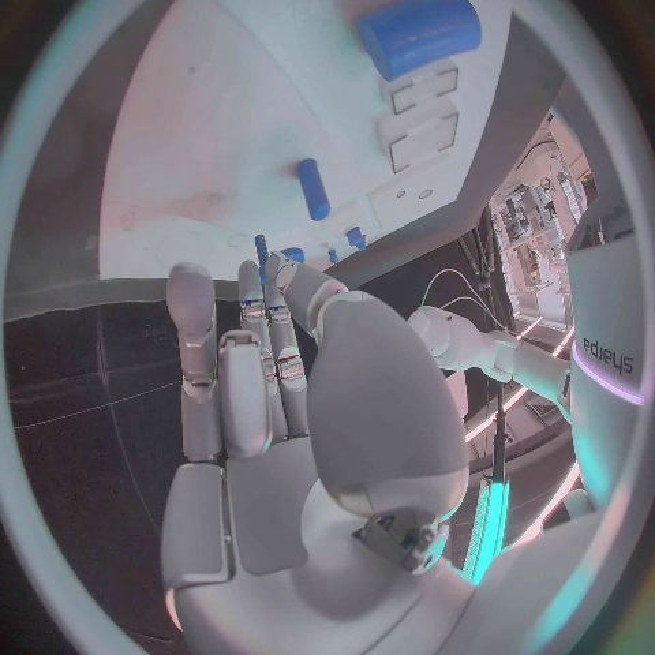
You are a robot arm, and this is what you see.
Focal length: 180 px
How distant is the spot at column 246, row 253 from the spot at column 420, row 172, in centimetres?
23.3cm.

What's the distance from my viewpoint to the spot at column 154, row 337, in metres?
0.530m.

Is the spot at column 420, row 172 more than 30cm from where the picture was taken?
No.

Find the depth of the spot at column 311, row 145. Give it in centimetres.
11.2cm.

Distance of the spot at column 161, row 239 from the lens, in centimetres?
12.5cm.

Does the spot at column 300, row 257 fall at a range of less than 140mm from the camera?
No.

